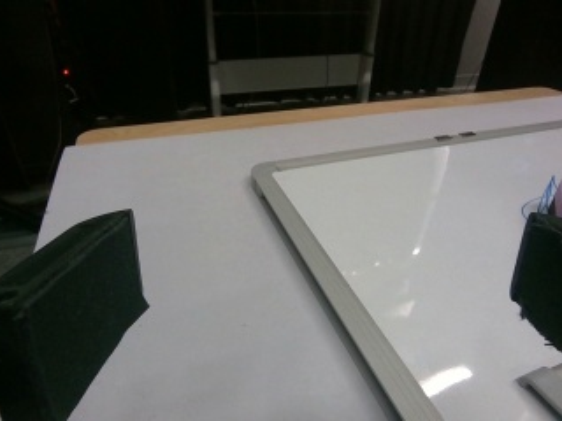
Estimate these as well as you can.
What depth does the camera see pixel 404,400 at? 17 centimetres
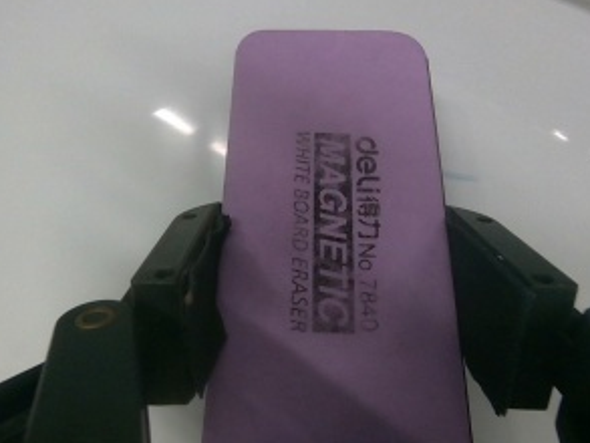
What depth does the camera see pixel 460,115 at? 14 centimetres
